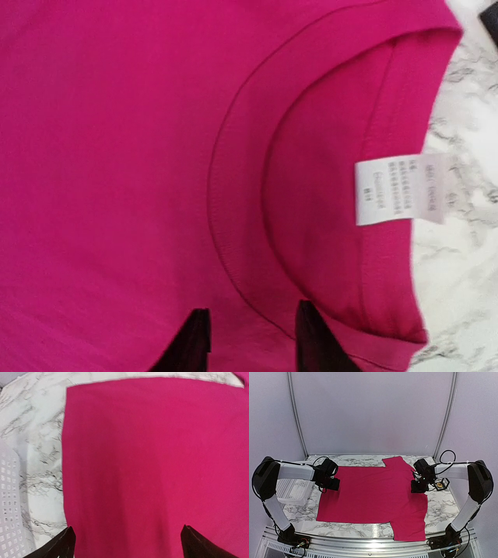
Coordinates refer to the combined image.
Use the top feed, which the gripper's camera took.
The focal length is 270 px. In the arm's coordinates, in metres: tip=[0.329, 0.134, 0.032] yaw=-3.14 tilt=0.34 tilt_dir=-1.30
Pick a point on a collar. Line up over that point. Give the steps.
Collar: pixel (237, 194)
Going straight down, the gripper lands at: (249, 297)
Error right in the picture ≈ -0.005 m
Error up in the picture ≈ 0.046 m
Picture right, in the arm's axes = (cos(yaw), sin(yaw)) = (cos(-3.14), sin(-3.14)) = (-1.000, -0.002)
Picture up, in the arm's axes = (-sin(yaw), cos(yaw)) = (0.002, -1.000)
Move = error right * picture right + error up * picture up = -0.005 * (-1.000, -0.002) + 0.046 * (0.002, -1.000) = (0.005, -0.046) m
Goal = tip + move = (0.329, 0.134) + (0.005, -0.046) = (0.334, 0.088) m
Length of the move = sqrt(0.005^2 + (-0.046)^2) = 0.046 m
Lined up before the move (within 0.02 m)? 0.046 >= 0.02, so no
